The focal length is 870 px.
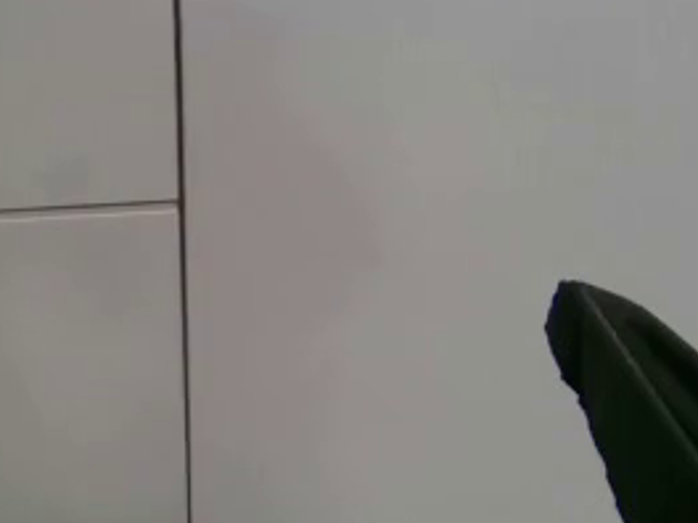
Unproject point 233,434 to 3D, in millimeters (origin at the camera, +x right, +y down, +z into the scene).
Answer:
(-58, 87, 432)

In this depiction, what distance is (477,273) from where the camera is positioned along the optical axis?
39.3cm

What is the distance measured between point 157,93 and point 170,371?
143mm

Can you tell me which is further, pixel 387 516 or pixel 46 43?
pixel 387 516

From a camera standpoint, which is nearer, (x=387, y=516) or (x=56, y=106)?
(x=56, y=106)

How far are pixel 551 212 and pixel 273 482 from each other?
206 mm

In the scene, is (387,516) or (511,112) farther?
(387,516)

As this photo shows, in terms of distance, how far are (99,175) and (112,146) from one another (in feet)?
0.044

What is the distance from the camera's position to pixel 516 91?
1.097 feet

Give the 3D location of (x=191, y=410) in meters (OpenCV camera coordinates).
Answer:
(-0.076, 0.072, 0.413)

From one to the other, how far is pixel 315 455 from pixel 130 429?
10.3 centimetres

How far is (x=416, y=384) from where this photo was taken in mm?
437

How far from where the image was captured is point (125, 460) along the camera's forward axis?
1.407 feet

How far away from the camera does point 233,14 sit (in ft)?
0.943

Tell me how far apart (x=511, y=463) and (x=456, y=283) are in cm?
15.4

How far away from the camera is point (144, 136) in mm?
308

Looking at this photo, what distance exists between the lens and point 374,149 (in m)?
0.337

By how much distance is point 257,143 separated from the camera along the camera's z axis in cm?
32.3

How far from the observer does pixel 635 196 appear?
38.3 centimetres

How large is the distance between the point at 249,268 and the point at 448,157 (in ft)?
0.291

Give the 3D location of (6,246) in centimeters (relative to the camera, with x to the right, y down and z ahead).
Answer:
(-13.3, -0.7, 32.3)
